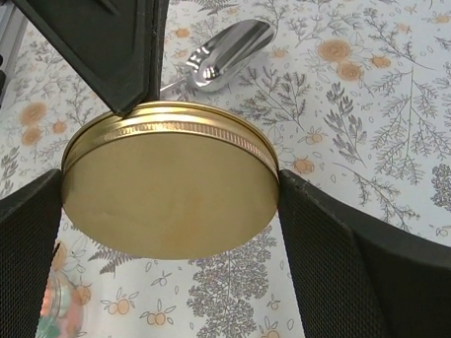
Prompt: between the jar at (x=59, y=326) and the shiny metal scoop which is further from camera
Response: shiny metal scoop

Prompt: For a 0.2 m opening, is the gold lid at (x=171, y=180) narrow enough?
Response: yes

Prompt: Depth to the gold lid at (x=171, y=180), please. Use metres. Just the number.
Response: 0.129

